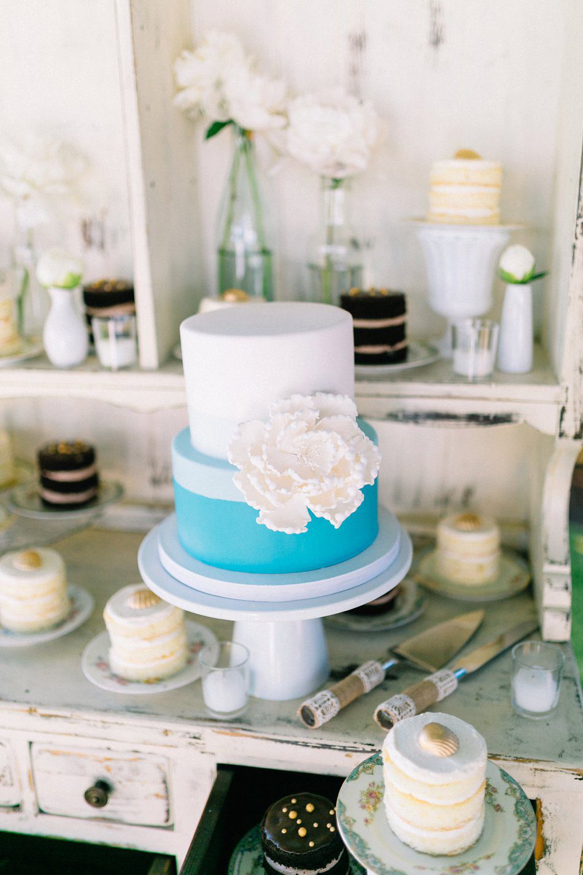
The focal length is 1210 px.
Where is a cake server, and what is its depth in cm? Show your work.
Location: (376, 670)
Edges: (299, 716), (482, 616)
Apparent size = √((482 - 299)² + (716 - 616)²) = 209 px
True size ≈ 21.3 cm
Distance = focal length × true size / apparent size = 1210 × 21.3 / 209 = 123.3 cm
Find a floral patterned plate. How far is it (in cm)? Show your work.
Location: (142, 688)
Edges: (83, 672), (214, 642)
Apparent size = √((214 - 83)² + (672 - 642)²) = 134 px
True size ≈ 13.7 cm
Distance = focal length × true size / apparent size = 1210 × 13.7 / 134 = 123.7 cm
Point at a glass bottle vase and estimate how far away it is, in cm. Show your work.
Location: (244, 226)
Edges: (239, 128), (249, 296)
Apparent size = √((249 - 239)² + (296 - 128)²) = 168 px
True size ≈ 18.8 cm
Distance = focal length × true size / apparent size = 1210 × 18.8 / 168 = 135.4 cm
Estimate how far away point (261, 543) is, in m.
1.08
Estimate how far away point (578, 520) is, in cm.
136.3
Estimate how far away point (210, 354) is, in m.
1.06
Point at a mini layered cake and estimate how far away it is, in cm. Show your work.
Location: (436, 782)
Edges: (428, 714), (440, 852)
Apparent size = √((440 - 428)² + (852 - 714)²) = 139 px
True size ≈ 11.2 cm
Distance = focal length × true size / apparent size = 1210 × 11.2 / 139 = 97.5 cm
